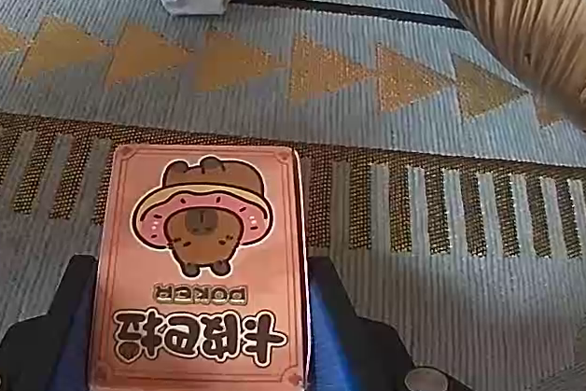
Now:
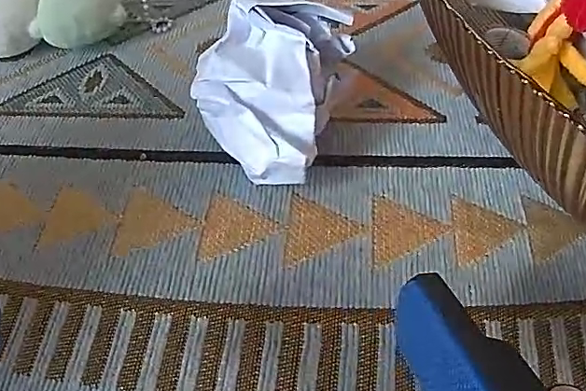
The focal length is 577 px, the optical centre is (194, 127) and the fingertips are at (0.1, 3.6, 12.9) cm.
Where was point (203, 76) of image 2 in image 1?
out of view
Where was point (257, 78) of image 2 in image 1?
out of view
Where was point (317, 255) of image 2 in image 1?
[231, 84]
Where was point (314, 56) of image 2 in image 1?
out of view
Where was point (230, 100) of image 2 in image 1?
out of view
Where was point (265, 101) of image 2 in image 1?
out of view
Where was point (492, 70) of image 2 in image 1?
out of view
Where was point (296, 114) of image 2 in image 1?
out of view
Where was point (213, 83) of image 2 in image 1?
out of view
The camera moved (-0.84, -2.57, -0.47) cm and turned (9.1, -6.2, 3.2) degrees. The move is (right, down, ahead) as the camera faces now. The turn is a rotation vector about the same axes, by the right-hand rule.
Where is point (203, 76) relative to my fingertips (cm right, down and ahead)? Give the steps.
In image 1: out of view, so can't triangulate
Estimated depth ≈ 18.5 cm
Right of the camera = (x - centre x) × depth / focal length = (203 - 194) × 18.5 / 577 = 0.3 cm
Down from the camera = (y - centre y) × depth / focal length = (76 - 127) × 18.5 / 577 = -1.6 cm
From the fingertips = (right, down, depth) - fingertips = (0.3, -1.6, 18.5) - (0.1, 3.6, 12.9) = (0.2, -5.2, 5.6) cm
Between the fingers? no
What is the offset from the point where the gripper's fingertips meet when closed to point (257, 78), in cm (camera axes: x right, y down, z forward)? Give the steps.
In image 1: out of view, so can't triangulate
Estimated depth ≈ 17.7 cm
Right of the camera = (x - centre x) × depth / focal length = (257 - 194) × 17.7 / 577 = 1.9 cm
Down from the camera = (y - centre y) × depth / focal length = (78 - 127) × 17.7 / 577 = -1.5 cm
From the fingertips = (right, down, depth) - fingertips = (1.9, -1.5, 17.7) - (0.1, 3.6, 12.9) = (1.8, -5.1, 4.8) cm
Between the fingers? no
